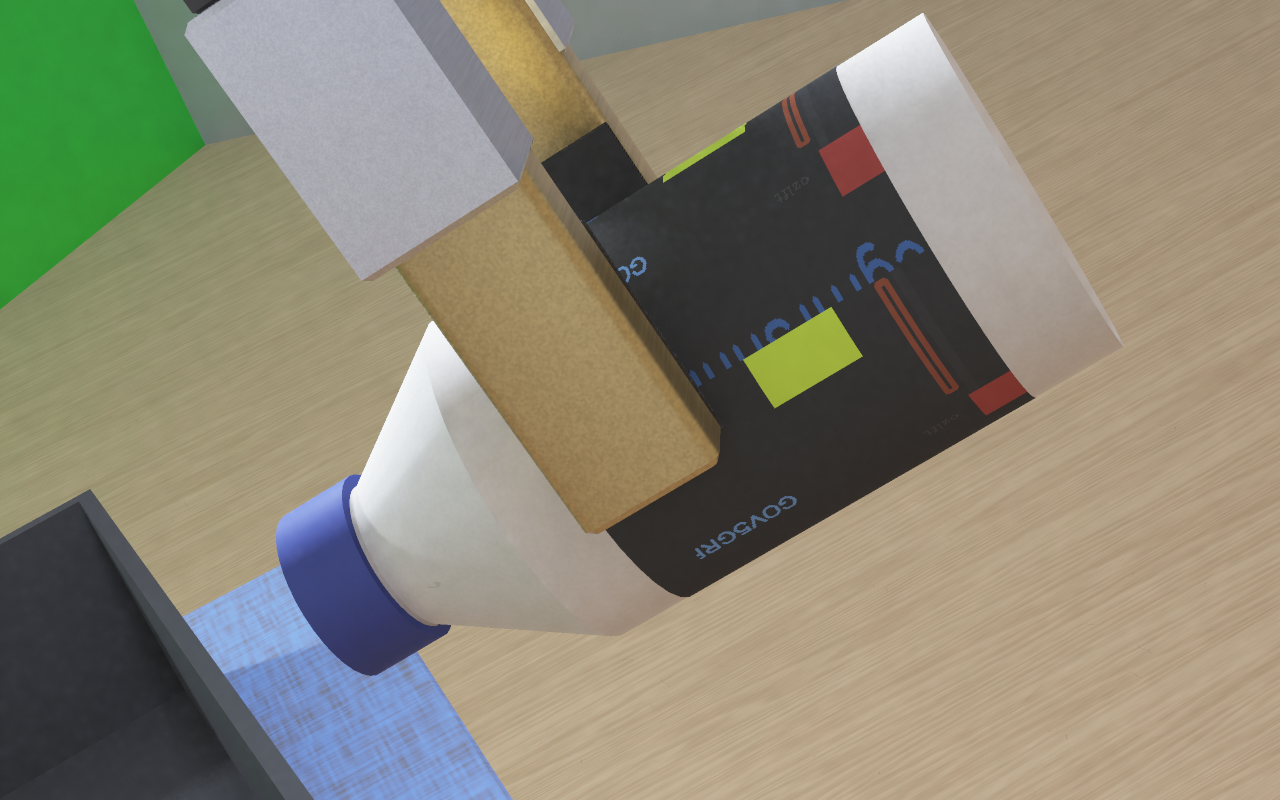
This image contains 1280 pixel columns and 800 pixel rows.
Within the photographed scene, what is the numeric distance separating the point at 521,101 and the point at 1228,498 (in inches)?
78.12

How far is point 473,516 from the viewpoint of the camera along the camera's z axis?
0.324m

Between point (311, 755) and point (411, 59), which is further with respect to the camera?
point (311, 755)

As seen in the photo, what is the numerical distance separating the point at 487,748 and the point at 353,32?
2.127m

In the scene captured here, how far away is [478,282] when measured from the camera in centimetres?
29.3

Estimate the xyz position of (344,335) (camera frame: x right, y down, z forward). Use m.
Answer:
(-0.489, -0.107, 3.646)

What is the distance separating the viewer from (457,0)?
0.354 m

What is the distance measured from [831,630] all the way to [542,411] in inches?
79.85

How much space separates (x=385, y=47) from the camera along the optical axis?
10.70 inches

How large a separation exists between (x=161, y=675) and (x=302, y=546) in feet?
2.623

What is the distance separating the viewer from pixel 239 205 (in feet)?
15.006

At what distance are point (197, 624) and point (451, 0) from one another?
34.72 inches

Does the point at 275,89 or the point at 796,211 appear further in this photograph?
the point at 796,211

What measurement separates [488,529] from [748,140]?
0.069 metres

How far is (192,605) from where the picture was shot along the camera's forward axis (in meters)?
2.947

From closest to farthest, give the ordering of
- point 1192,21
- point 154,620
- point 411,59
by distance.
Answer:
1. point 411,59
2. point 154,620
3. point 1192,21

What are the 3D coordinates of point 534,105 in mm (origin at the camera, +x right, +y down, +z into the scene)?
(-17, -48, 360)

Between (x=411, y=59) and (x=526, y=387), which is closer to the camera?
(x=411, y=59)

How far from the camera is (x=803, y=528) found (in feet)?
1.101

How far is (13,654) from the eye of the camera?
107.9 centimetres

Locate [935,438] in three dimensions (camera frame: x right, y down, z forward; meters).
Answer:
(0.043, 0.006, 0.324)

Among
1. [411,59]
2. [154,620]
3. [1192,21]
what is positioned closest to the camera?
[411,59]

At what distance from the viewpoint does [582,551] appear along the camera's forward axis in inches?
12.71
